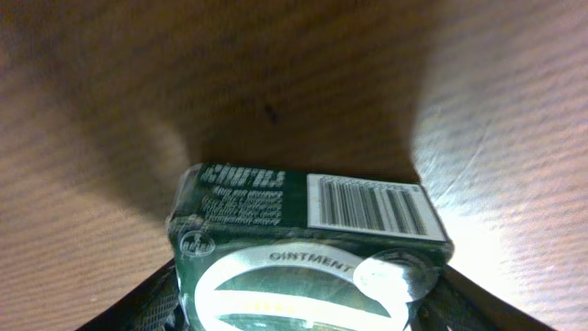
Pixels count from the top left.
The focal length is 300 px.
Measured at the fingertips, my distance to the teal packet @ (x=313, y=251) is 34 millimeters.
